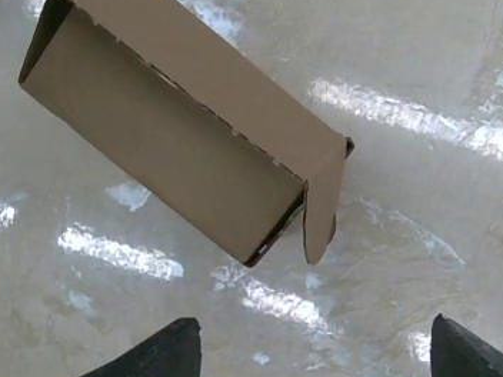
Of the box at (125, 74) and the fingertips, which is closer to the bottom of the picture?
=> The fingertips
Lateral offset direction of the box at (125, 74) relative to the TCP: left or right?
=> Left
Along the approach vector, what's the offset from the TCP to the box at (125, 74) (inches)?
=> 3.8 inches
